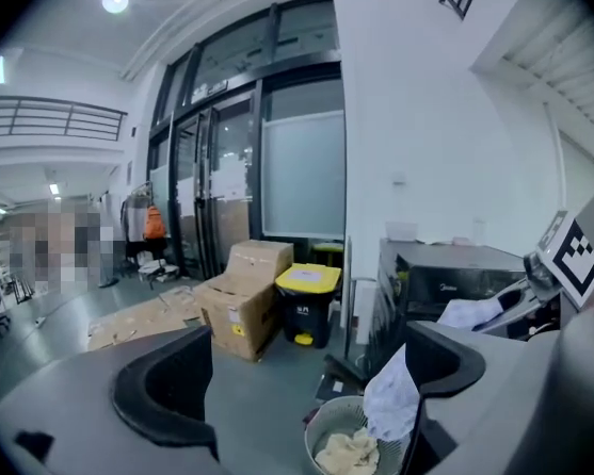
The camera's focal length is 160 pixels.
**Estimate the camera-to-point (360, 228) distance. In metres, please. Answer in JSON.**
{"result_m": 1.095}

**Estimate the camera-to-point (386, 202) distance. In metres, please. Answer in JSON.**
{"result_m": 1.028}

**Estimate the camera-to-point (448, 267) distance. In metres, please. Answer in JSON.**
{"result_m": 0.289}

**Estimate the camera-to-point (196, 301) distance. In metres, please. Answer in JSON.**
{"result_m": 1.000}

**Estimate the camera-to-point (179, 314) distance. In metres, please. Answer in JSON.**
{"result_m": 1.355}

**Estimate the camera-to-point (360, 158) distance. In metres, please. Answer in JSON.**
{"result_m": 1.028}

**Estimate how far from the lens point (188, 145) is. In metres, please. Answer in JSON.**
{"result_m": 1.958}

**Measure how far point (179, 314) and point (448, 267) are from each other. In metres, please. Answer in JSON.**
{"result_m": 2.024}

